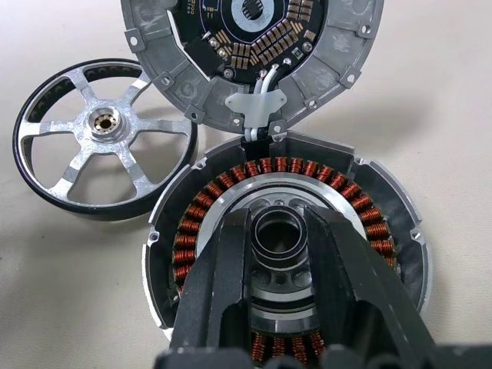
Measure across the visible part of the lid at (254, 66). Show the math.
Real size: about 8.4 cm
Edges: (142, 66), (361, 66)
Size in pixels = 361 - 142 = 219 px
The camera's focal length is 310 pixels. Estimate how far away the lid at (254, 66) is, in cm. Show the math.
Depth = focal length * real size / size in pixels = 310 * 8.4 / 219 = 11.9 cm
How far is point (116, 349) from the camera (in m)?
0.117
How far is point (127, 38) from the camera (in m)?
0.108
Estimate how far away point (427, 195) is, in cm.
13.9
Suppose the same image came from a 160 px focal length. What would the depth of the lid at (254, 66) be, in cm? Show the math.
Depth = focal length * real size / size in pixels = 160 * 8.4 / 219 = 6.1 cm
